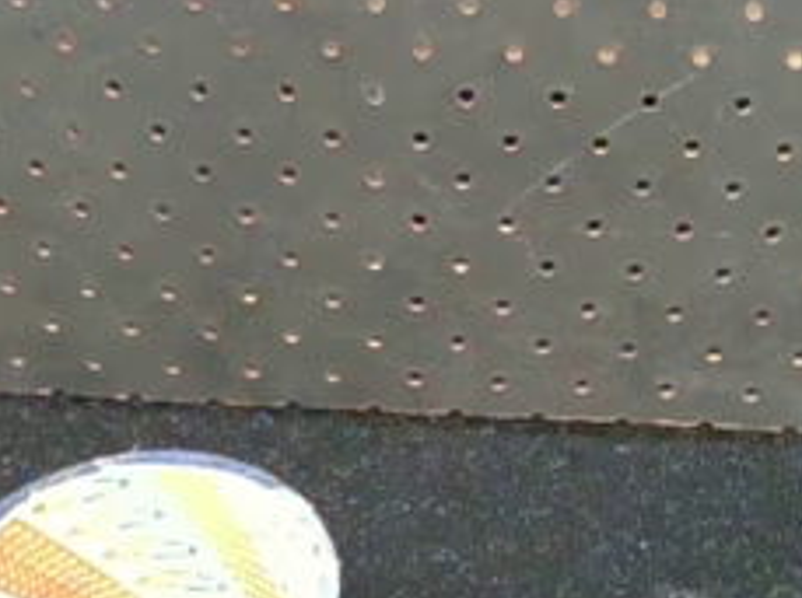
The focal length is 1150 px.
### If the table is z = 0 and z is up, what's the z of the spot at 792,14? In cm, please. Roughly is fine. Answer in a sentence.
It's 13 centimeters up.

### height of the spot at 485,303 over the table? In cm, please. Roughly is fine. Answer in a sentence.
It's 4 centimeters up.

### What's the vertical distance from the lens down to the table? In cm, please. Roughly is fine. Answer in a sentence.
The camera is at 23 centimeters.

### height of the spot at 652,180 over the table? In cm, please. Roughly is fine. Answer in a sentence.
Its height is 8 centimeters.

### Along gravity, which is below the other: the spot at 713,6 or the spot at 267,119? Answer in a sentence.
It's the spot at 267,119.

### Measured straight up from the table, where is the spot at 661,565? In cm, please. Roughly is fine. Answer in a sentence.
Its height is 0 centimeters.

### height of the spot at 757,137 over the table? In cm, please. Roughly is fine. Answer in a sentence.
It's 9 centimeters up.

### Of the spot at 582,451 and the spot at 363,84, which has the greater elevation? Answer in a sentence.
The spot at 363,84 is higher.

